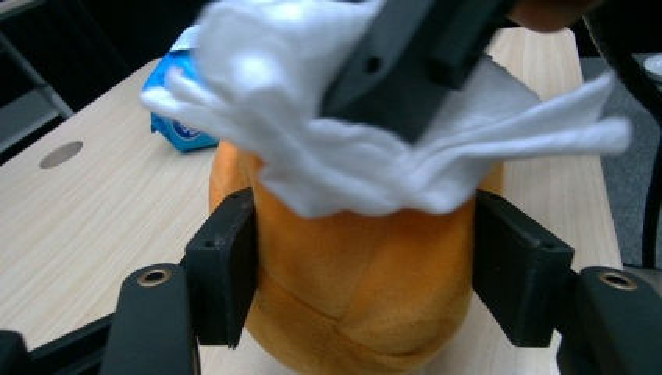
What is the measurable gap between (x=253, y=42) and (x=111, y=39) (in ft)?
5.192

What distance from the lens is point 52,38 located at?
1691 mm

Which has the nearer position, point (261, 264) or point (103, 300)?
point (261, 264)

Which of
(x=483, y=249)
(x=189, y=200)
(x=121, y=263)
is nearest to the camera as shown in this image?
(x=483, y=249)

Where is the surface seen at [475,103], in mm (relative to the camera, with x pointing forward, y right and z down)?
(62, 26, -15)

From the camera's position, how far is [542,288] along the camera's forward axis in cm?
6.8

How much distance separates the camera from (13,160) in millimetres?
416

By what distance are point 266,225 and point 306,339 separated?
0.097 feet

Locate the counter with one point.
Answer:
(94, 225)

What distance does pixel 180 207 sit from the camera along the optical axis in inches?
10.70

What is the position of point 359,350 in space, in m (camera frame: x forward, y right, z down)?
(0.080, 0.007, 0.039)

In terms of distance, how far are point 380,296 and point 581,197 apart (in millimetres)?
178

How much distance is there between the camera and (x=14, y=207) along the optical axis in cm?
33.4

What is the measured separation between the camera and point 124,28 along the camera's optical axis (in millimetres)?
1266

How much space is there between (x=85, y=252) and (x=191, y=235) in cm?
9.1

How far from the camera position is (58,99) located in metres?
1.678

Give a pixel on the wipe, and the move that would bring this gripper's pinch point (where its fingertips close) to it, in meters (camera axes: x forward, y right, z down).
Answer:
(313,157), offset (-0.056, -0.013, -0.013)

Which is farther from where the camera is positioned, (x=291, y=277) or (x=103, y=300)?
(x=103, y=300)

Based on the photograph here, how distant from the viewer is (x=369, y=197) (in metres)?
0.063
